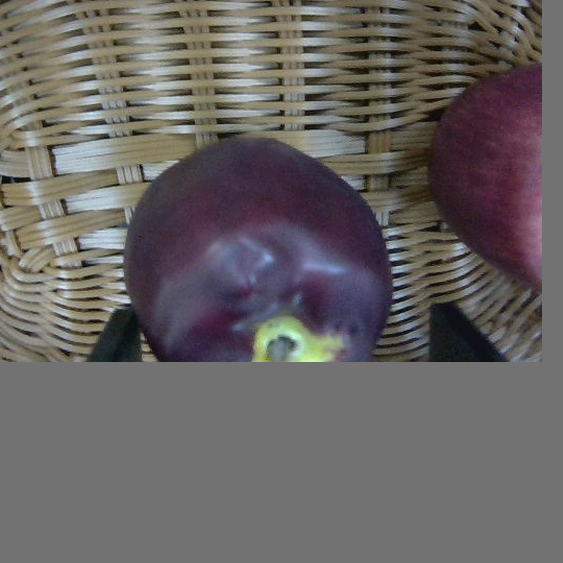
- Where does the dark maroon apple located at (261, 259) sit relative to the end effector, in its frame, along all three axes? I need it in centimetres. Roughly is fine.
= left: 1, then up: 4, then back: 5
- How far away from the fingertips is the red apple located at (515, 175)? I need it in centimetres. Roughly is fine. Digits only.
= 8
